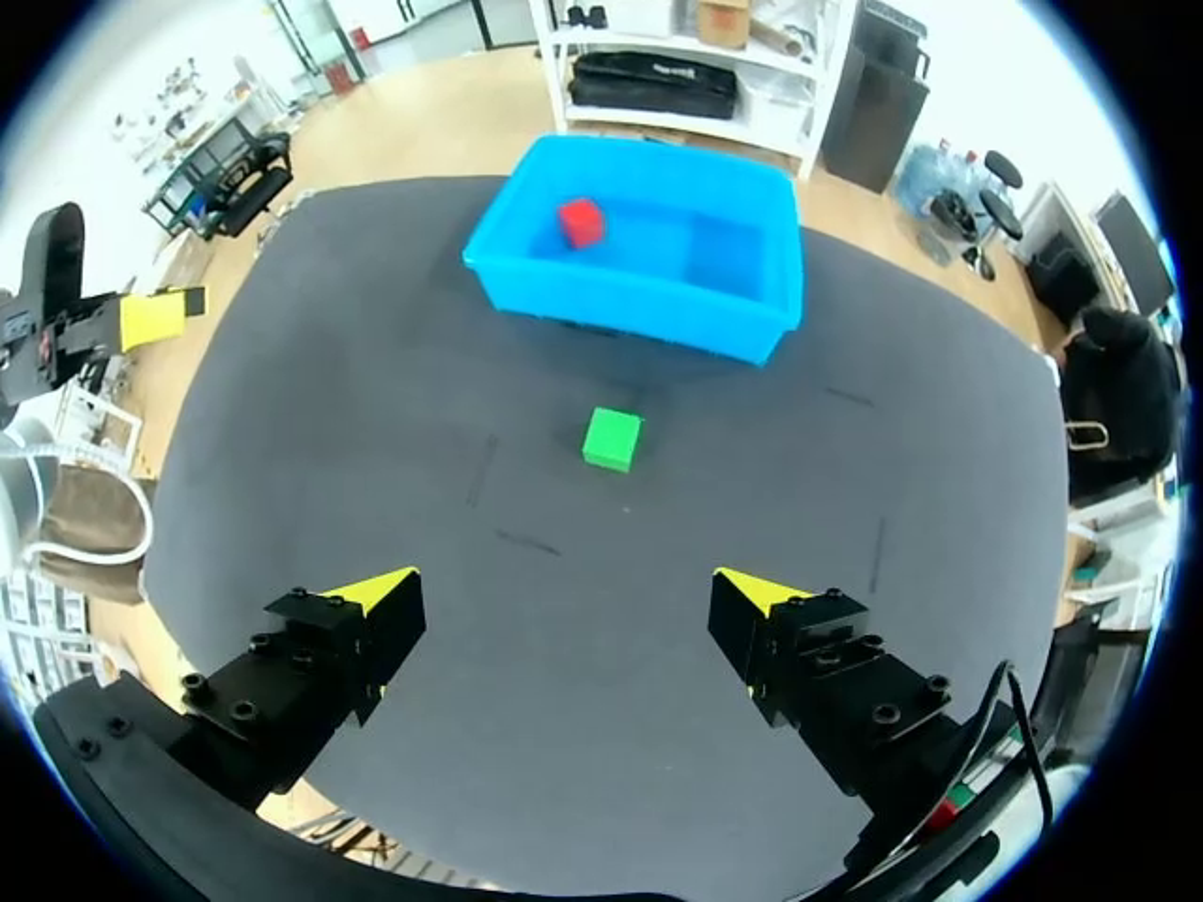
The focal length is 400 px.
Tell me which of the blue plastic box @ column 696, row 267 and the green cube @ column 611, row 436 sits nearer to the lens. green cube
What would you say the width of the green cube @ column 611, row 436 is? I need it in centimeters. 3.0
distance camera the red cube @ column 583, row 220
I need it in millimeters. 294
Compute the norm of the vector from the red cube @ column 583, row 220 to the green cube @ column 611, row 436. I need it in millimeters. 186
